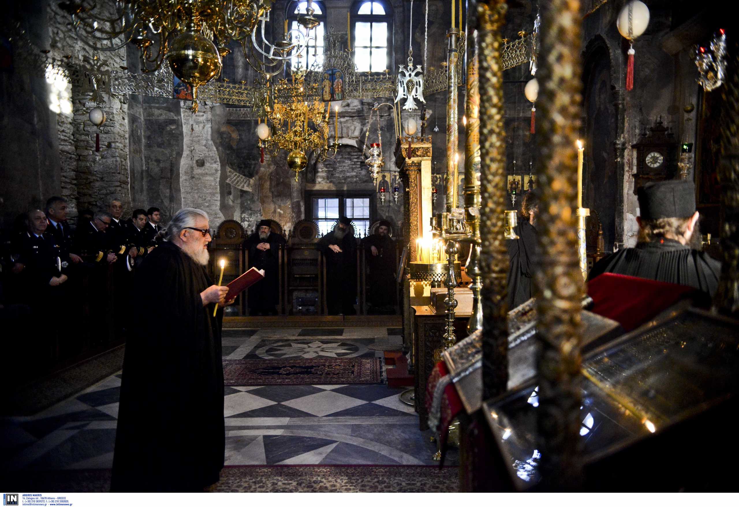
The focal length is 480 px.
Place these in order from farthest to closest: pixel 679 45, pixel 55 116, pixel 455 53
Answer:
1. pixel 55 116
2. pixel 679 45
3. pixel 455 53

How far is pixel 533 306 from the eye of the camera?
1.54m

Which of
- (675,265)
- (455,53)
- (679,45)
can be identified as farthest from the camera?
(679,45)

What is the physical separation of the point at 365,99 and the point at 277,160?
115 inches

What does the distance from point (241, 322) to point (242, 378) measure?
3.52 meters

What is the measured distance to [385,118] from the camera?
13188 mm

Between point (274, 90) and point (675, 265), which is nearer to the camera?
point (675, 265)

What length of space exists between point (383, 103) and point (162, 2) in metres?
6.61

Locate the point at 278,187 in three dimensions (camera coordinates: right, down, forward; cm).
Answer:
(-247, -178, 1315)

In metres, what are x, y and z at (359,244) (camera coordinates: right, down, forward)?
(-0.19, -0.18, 9.30)

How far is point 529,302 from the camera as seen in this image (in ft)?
5.05

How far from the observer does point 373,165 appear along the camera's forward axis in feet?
33.1

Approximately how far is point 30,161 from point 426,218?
6.61 meters

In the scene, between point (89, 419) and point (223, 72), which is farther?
point (223, 72)

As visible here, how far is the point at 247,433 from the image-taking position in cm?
368

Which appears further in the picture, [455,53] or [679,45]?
[679,45]

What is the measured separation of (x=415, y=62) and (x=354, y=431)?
11273 millimetres

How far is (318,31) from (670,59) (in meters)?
8.84

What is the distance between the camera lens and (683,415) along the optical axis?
875 millimetres

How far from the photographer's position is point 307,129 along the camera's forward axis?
30.4 ft

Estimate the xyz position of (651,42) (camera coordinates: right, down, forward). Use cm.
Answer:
(462, -345, 791)

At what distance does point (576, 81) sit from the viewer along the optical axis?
2.69 ft

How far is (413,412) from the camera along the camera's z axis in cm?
414
